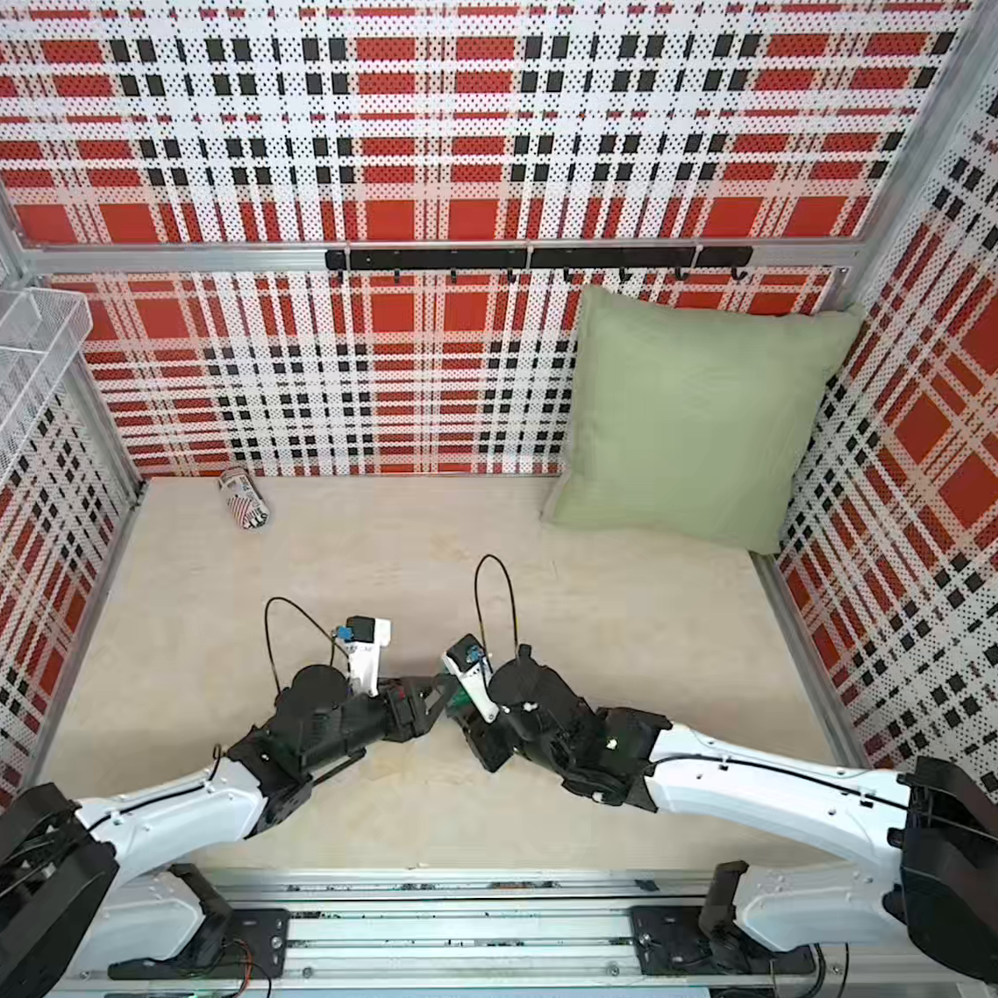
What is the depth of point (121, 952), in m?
0.551
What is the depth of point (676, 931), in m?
0.754
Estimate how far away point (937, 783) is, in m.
0.441
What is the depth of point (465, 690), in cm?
71.5
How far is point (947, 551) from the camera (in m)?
0.800
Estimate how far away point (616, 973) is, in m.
0.730
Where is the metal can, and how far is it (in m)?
(239, 489), 1.185 m
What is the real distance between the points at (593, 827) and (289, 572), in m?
0.609
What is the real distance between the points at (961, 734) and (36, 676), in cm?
125.1
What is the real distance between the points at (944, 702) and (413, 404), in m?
0.881
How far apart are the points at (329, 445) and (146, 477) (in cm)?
37.3
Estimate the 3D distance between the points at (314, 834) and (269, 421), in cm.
71.3
